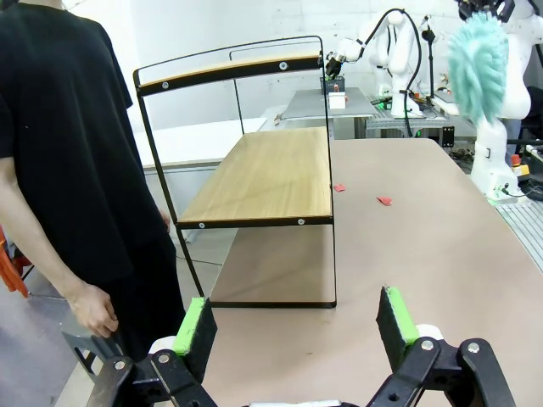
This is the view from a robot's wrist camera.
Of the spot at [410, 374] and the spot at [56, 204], the spot at [410, 374] is higher.
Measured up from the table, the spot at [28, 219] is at 17.9 cm.
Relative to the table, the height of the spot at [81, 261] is 5.2 cm.
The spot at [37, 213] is 17.6 cm above the table.
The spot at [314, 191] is 16.2 cm above the table.
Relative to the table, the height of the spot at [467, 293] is 0.0 cm.
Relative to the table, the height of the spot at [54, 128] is 30.6 cm.
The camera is 34.9 cm above the table.
